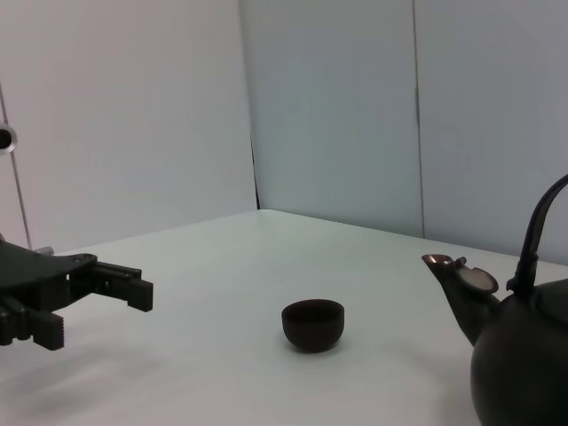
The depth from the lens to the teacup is 45.5 centimeters.
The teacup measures 4.9 centimeters across.
